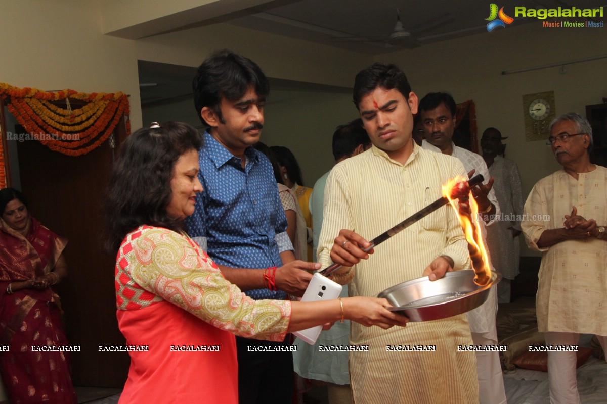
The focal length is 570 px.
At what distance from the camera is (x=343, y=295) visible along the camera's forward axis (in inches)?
125

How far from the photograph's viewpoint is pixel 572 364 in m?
3.13

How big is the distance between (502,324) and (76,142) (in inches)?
155

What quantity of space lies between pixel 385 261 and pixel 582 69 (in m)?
5.56

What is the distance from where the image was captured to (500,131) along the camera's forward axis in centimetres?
692

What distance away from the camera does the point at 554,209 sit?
3.24m

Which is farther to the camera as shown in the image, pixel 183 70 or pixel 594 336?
pixel 183 70

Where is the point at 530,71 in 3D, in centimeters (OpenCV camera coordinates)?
(267, -154, 670)

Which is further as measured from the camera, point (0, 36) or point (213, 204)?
point (0, 36)

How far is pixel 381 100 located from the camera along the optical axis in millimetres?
1957

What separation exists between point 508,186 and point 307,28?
2768mm

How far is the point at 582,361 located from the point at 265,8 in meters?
3.96

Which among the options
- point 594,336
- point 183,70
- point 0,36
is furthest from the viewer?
point 183,70

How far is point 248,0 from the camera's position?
3896 millimetres

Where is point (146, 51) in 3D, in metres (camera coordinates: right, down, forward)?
(-1.33, -1.29, 4.86)

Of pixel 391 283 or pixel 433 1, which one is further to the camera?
pixel 433 1

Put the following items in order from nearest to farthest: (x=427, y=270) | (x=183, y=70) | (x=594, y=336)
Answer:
(x=427, y=270)
(x=594, y=336)
(x=183, y=70)

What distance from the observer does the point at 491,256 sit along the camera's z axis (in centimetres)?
620

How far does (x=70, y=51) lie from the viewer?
431 centimetres

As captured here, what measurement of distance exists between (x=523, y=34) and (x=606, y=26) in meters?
0.87

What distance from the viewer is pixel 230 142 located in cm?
184

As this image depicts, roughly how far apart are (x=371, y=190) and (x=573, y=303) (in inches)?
70.5

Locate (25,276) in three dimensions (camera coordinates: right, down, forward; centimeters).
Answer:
(-199, 53, 408)
